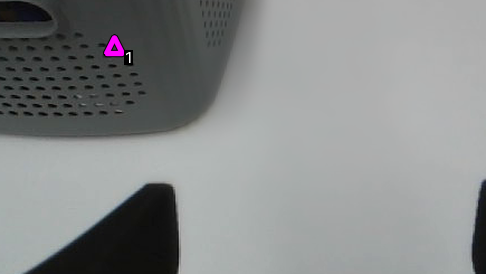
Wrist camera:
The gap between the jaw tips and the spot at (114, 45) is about 26cm.
